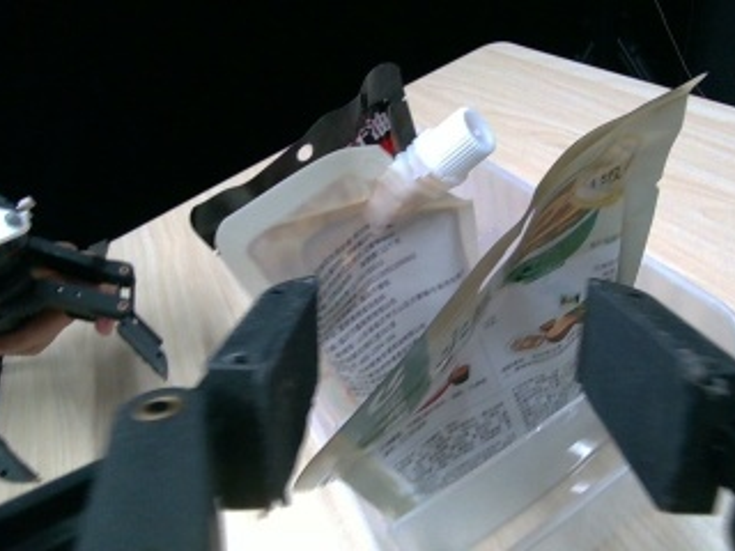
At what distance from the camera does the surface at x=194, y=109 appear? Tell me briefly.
Around 35.9 inches.
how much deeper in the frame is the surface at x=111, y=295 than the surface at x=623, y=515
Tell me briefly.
Looks like 3.7 inches.
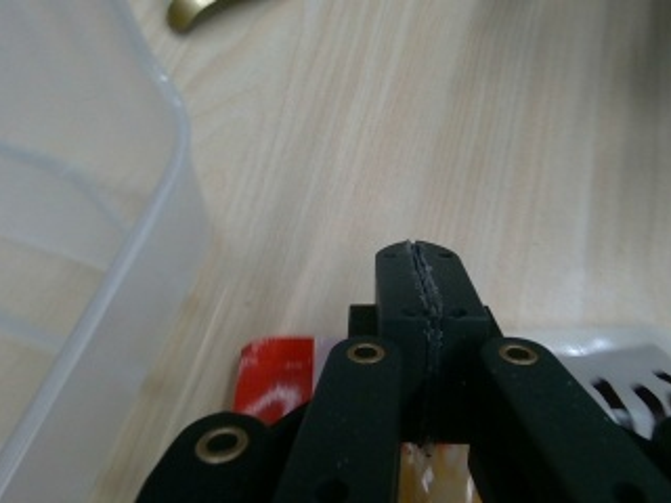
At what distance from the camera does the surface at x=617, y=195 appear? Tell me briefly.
Around 6.0 inches.
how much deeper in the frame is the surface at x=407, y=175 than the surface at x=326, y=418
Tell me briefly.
Looks like 4.0 inches.
